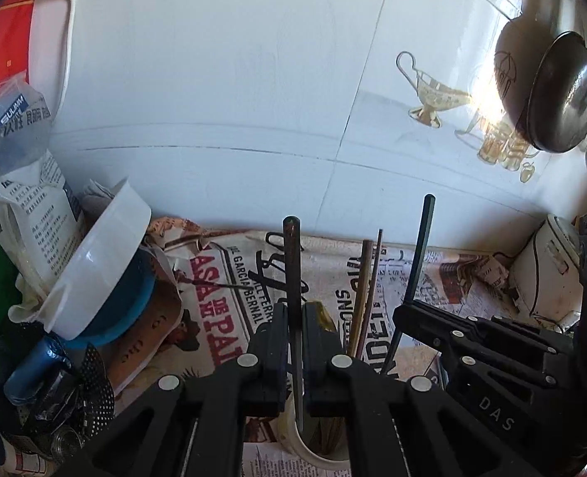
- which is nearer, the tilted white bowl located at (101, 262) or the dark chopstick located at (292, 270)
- the dark chopstick
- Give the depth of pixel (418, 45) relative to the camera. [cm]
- 19.5 cm
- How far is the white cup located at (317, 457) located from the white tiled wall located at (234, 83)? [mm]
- 342 mm
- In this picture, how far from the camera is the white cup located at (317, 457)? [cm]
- 13.7 cm
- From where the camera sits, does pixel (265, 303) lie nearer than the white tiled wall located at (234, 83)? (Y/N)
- N
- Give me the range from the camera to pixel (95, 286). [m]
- 0.155 m
